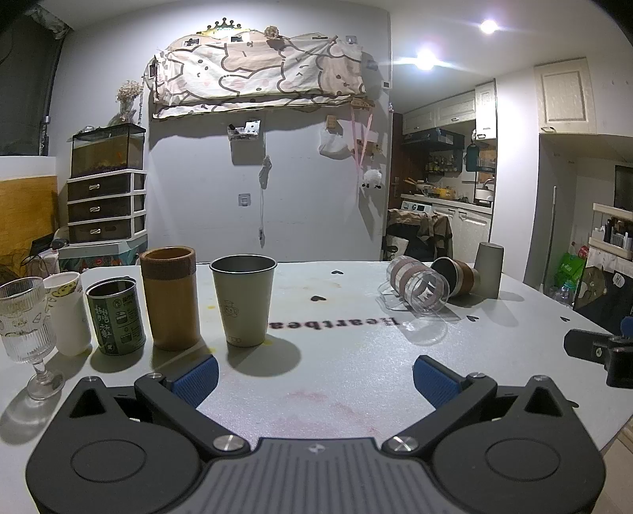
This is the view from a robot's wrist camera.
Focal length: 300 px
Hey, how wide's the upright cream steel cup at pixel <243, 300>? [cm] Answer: The estimated width of the upright cream steel cup at pixel <243, 300> is 6.4 cm.
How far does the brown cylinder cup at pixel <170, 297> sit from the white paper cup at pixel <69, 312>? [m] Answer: The brown cylinder cup at pixel <170, 297> lies at a distance from the white paper cup at pixel <69, 312> of about 0.137 m.
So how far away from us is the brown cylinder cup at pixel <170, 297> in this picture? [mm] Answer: The brown cylinder cup at pixel <170, 297> lies at roughly 305 mm from the camera.
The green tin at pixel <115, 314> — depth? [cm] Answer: Measured from the camera, the green tin at pixel <115, 314> is 28.3 cm away.
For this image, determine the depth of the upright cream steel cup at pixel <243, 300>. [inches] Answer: The camera is separated from the upright cream steel cup at pixel <243, 300> by 12.7 in.
